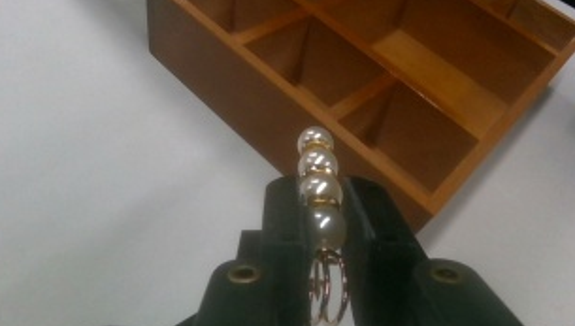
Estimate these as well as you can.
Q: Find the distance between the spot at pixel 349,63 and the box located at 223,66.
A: Approximately 0.07 metres.
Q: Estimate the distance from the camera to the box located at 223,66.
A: Approximately 0.22 metres.
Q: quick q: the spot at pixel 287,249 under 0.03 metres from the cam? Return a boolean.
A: False
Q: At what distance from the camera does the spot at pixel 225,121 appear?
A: I'd say 0.24 metres.
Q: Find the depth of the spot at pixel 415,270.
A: 0.07 metres or so.
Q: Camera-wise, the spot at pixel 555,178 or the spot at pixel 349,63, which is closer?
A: Closer: the spot at pixel 349,63
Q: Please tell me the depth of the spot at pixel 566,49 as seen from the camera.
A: Its depth is about 0.29 metres.
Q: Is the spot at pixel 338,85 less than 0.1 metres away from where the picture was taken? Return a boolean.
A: False
